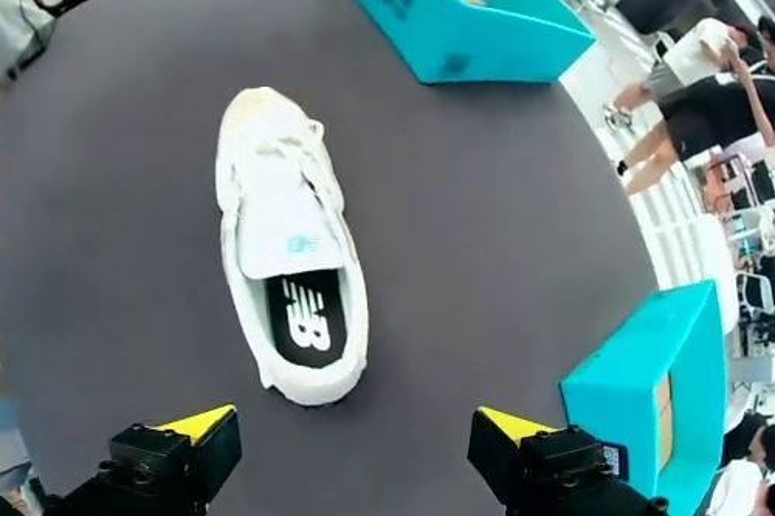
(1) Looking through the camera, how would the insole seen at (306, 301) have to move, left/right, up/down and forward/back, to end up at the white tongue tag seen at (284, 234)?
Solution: left by 0.2 inches, up by 1.7 inches and back by 2.1 inches
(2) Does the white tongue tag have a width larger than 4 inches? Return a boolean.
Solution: false
